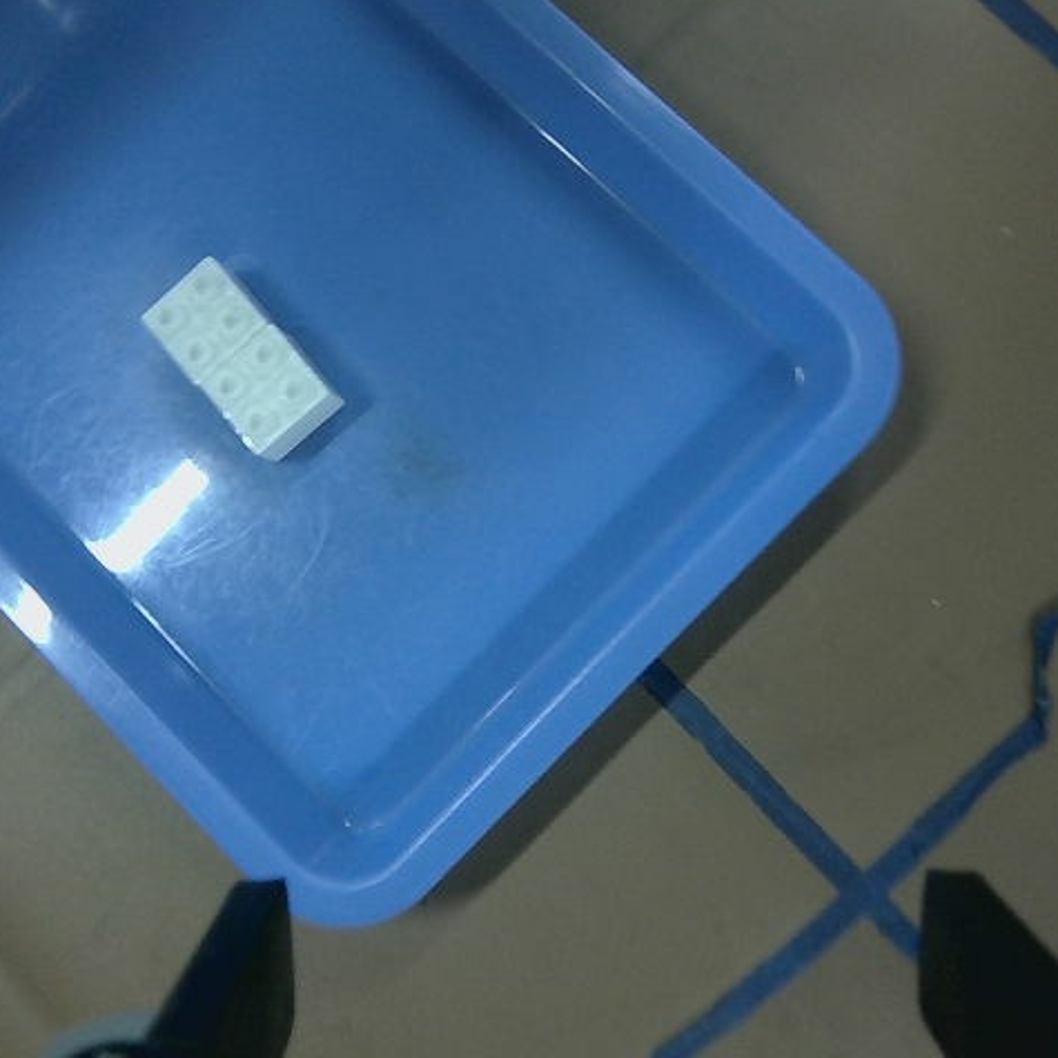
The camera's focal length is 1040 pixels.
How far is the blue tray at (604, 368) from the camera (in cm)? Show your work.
True size ~ 26.4 cm
Opposite edges: (15, 618), (585, 38)
Size in pixels = sqrt((585 - 15)**2 + (618 - 38)**2) = 813 px
Distance = focal length * true size / size in pixels = 1040 * 26.4 / 813 = 33.8 cm
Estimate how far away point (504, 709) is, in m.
0.344
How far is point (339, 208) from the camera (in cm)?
36.9
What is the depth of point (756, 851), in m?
0.336
